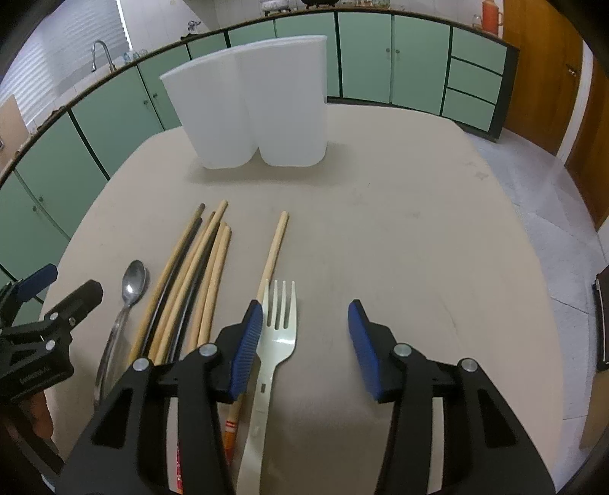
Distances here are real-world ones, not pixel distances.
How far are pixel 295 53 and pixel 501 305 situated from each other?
228mm

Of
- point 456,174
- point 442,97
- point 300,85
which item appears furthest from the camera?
point 442,97

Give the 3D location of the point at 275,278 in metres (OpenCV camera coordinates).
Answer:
(-0.020, 0.019, 0.151)

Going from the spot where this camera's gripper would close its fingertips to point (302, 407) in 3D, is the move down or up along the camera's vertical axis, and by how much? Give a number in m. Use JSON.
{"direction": "down", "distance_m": 0.047}

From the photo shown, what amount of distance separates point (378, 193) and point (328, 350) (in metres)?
0.131

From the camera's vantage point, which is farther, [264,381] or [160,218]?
[160,218]

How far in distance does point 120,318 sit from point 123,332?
0.048 ft

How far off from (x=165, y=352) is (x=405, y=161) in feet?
0.861

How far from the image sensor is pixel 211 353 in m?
0.074

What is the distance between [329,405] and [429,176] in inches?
8.14

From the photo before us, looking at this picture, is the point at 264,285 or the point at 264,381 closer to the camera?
the point at 264,381

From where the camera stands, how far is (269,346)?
0.122m

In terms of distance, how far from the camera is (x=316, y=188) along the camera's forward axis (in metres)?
0.196

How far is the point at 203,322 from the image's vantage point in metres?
0.133

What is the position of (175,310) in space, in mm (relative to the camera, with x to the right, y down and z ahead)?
(-89, 41, 138)

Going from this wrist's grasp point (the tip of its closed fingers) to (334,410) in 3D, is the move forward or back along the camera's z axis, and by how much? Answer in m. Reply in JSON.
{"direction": "back", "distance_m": 0.028}

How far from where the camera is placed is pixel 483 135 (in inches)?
44.46

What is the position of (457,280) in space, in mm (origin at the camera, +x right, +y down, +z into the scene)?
(103, 21, 133)

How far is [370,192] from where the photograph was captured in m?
0.188

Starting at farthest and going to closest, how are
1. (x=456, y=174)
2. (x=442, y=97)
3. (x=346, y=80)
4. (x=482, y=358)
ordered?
(x=346, y=80) > (x=442, y=97) > (x=456, y=174) > (x=482, y=358)

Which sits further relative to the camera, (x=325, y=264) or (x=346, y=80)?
(x=346, y=80)

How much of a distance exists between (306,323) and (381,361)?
2.50 inches

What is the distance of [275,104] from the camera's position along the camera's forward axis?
165 millimetres

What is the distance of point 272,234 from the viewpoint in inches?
6.81

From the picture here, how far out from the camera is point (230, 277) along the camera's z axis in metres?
0.155

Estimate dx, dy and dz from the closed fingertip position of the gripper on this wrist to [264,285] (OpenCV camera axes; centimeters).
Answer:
(-2.7, -1.4, 1.7)

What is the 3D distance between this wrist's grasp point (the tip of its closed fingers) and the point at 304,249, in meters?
0.049
